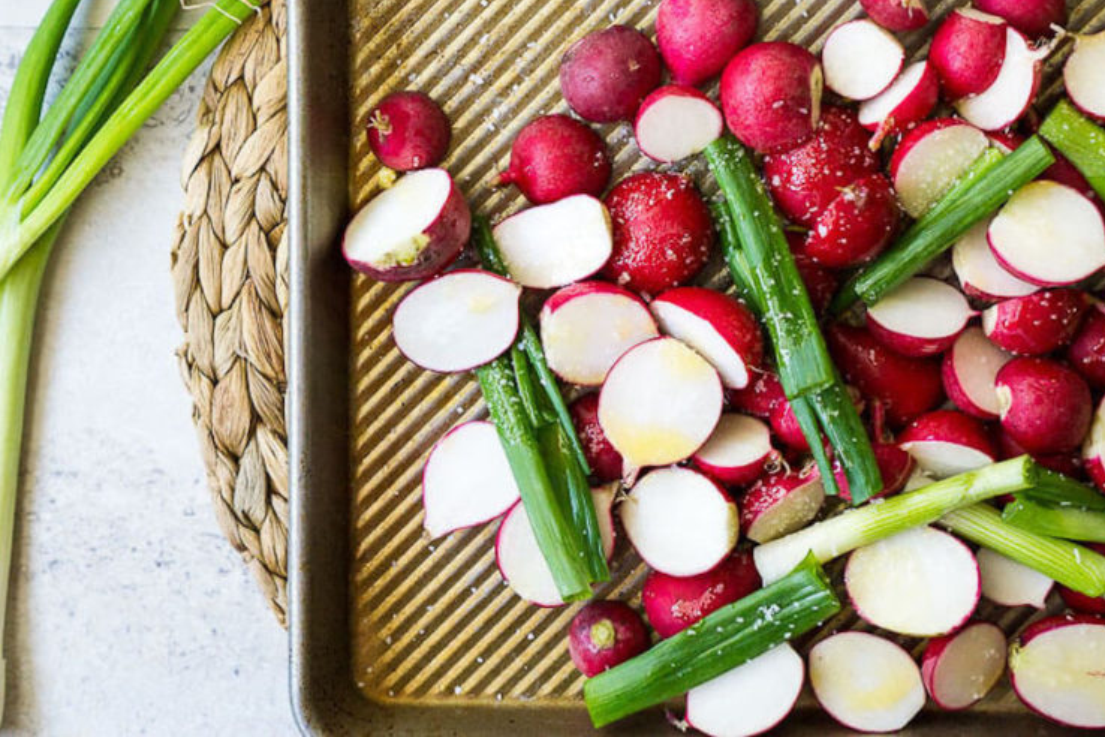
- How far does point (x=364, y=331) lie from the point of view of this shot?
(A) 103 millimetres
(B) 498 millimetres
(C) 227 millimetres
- B
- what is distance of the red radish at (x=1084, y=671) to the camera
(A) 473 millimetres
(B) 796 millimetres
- A
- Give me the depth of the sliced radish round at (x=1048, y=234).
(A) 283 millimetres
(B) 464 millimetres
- B
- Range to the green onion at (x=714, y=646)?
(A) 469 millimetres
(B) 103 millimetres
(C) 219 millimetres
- A
